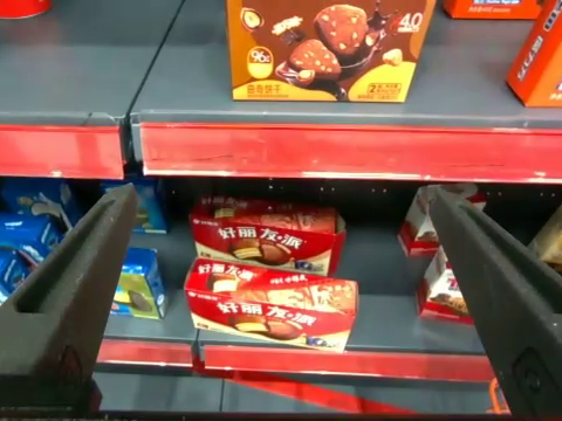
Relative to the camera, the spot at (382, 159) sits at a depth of 294 millimetres.
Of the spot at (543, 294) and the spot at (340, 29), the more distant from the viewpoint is the spot at (340, 29).
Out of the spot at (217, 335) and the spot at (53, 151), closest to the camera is the spot at (53, 151).
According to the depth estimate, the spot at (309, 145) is 286 millimetres from the camera.
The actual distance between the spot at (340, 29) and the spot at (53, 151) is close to 229 millimetres.
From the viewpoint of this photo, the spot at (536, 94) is 283 millimetres away.
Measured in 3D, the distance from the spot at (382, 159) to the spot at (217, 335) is 378 millimetres.
